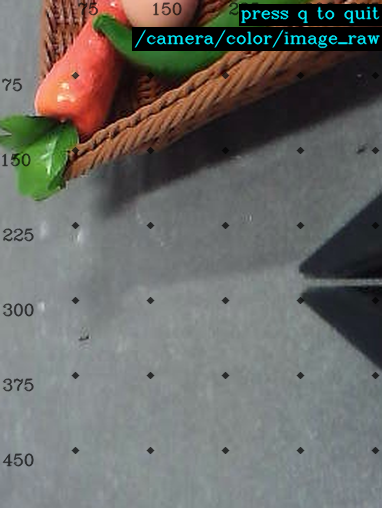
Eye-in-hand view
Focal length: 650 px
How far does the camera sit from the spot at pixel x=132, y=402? ~16.5 inches
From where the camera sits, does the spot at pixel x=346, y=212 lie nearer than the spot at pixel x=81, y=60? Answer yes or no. Yes
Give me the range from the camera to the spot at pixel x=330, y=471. ~11.0 inches
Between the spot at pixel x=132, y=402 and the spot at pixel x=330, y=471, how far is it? ~6.7 inches
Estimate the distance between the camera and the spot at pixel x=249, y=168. ~13.6 inches
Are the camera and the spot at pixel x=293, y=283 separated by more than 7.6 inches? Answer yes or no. Yes
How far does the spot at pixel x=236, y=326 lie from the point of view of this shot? ~13.5 inches
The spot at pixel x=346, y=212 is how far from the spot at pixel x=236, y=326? ~3.5 inches
